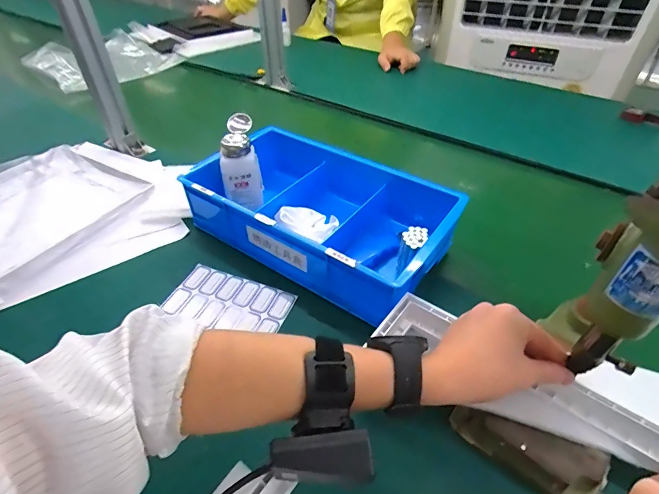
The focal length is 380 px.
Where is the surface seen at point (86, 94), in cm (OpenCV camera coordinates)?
(-62.5, -39.3, 98.1)

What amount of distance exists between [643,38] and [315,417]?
127.0cm

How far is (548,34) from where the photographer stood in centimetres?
108.0

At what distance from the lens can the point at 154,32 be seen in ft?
3.946

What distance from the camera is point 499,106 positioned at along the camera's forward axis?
3.616 ft

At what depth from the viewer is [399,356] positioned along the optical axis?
0.933ft

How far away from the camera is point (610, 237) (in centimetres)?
26.3

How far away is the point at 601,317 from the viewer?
11.13 inches

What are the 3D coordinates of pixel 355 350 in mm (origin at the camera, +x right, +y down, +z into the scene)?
(20, 78, 287)

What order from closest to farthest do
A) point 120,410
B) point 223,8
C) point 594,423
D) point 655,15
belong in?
point 120,410 < point 594,423 < point 655,15 < point 223,8

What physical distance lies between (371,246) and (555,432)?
30.0cm

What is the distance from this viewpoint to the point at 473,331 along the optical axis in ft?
1.028

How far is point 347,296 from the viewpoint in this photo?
44.1cm

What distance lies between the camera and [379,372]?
0.926 ft

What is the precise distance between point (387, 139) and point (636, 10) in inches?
27.02

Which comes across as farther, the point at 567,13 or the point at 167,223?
the point at 567,13

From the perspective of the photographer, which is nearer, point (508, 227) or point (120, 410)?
point (120, 410)

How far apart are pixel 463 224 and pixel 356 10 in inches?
33.32

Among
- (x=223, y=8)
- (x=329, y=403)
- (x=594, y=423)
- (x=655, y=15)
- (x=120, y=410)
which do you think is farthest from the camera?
(x=223, y=8)

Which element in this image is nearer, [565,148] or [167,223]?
[167,223]

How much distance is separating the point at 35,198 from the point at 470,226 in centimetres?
110.0

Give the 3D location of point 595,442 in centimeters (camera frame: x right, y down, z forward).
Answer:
(22.5, 16.6, 32.2)

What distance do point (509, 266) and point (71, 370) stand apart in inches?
47.06
